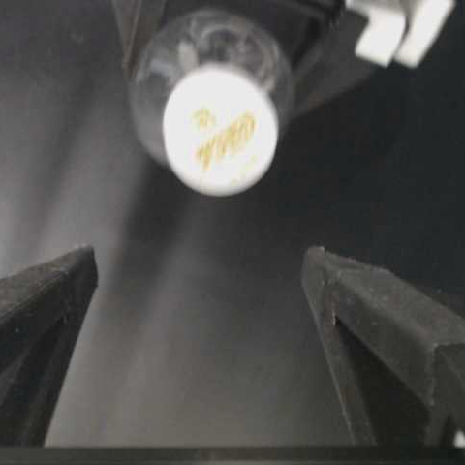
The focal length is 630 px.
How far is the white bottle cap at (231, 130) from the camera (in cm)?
17.5
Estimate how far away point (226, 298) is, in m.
0.400
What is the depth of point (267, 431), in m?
0.430
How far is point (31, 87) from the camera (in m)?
0.359
